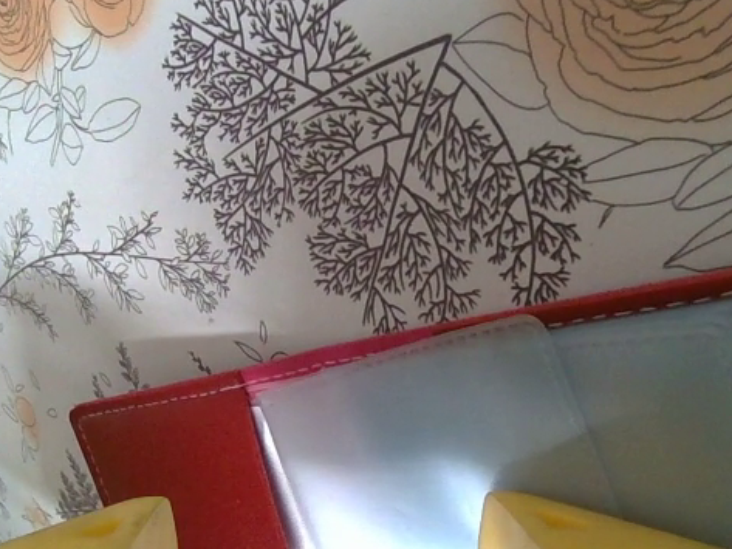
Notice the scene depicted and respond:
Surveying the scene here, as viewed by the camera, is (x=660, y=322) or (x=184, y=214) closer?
(x=660, y=322)

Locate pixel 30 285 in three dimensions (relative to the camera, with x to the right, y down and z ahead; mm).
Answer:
(-99, 3, 171)

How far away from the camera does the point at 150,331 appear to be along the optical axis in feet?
0.467

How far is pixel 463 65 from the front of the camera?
0.087 m

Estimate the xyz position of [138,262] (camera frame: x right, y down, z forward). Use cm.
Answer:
(-5.4, -0.3, 13.9)

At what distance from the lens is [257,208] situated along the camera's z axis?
11.4 cm

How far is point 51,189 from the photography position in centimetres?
15.3

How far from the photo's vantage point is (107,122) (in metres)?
0.134

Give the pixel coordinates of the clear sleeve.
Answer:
(441, 463)

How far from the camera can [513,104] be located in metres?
0.084

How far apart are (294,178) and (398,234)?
0.074ft

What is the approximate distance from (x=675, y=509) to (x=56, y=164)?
150 mm

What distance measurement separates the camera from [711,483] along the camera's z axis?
0.078 meters

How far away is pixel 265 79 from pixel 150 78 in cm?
3.2

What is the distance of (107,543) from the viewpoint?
0.071 m

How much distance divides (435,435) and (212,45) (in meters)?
0.080

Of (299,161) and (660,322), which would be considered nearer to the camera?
(660,322)

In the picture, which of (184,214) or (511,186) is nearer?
(511,186)
